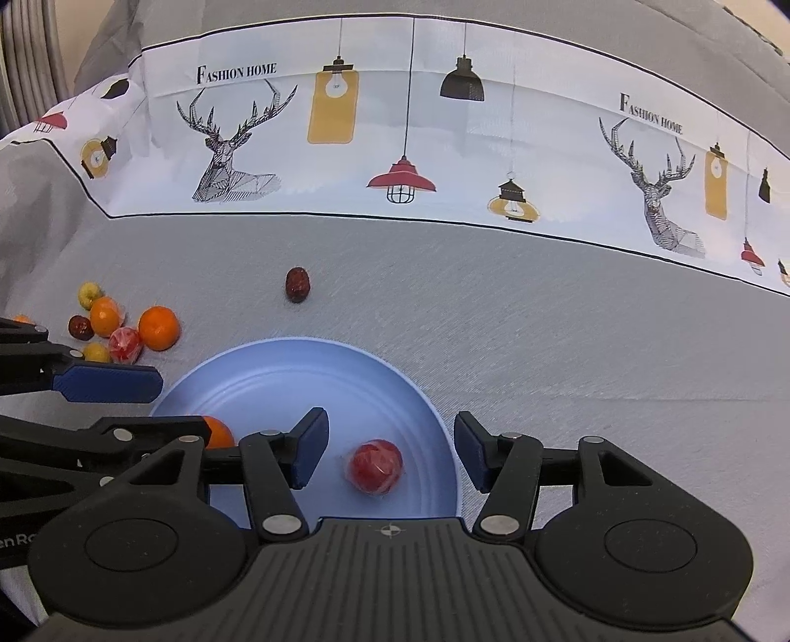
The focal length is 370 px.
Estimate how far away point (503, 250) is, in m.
0.366
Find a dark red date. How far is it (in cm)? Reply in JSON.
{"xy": [297, 285], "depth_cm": 30.3}
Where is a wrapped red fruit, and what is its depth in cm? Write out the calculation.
Location: (376, 465)
Opposite edges: (348, 461), (402, 472)
Size in pixels = √((402 - 348)² + (472 - 461)²) = 55 px
Physical size ≈ 3.1 cm
Distance from the camera = focal length × physical size / size in pixels = 370 × 3.1 / 55 = 20.9 cm
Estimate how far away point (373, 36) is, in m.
0.379
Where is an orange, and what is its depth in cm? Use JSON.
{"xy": [220, 434], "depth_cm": 19.6}
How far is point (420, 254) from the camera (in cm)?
35.5
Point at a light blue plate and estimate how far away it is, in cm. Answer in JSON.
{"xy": [296, 375], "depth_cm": 25.0}
